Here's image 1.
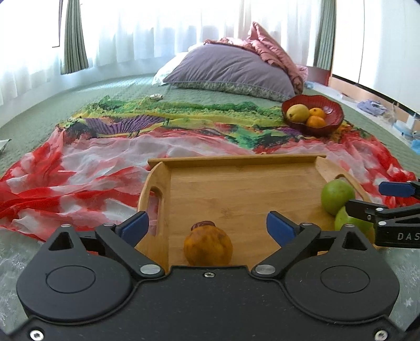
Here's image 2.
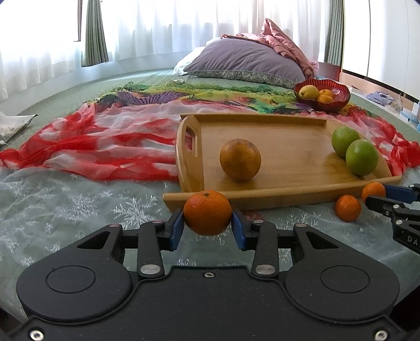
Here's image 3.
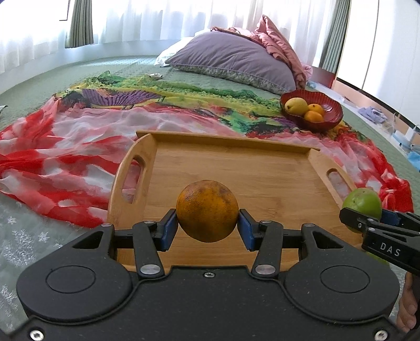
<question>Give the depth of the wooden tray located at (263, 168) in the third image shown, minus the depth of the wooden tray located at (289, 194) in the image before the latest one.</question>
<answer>121 mm.</answer>
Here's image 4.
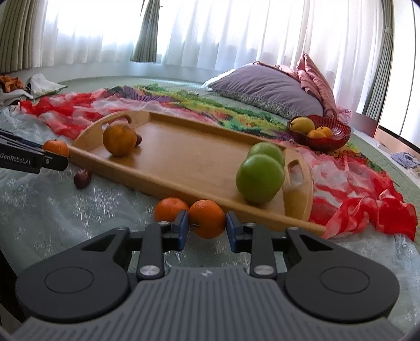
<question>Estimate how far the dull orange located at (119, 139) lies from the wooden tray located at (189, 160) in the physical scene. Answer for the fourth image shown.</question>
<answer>110 mm.</answer>
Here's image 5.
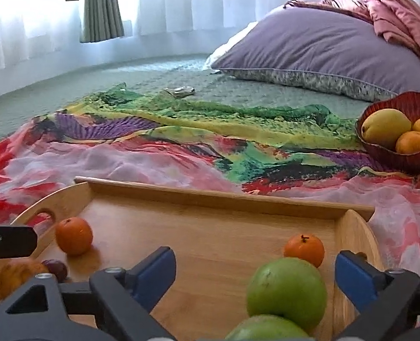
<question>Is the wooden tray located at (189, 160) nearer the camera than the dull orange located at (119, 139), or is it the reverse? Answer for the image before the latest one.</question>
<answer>The dull orange.</answer>
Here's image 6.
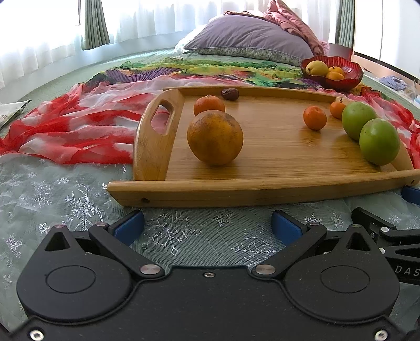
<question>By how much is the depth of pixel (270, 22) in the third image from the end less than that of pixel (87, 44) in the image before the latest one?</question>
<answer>460 mm.</answer>
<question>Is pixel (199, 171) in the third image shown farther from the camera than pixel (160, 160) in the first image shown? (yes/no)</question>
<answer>No.</answer>
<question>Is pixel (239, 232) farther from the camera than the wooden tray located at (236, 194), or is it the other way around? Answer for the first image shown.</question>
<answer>The wooden tray located at (236, 194).</answer>
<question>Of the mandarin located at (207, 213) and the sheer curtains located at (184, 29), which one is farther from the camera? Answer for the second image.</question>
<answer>The sheer curtains.</answer>
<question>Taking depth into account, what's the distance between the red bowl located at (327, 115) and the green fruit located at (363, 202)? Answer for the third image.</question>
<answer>472 mm.</answer>
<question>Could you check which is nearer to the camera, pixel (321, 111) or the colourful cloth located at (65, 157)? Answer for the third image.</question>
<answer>The colourful cloth located at (65, 157).</answer>
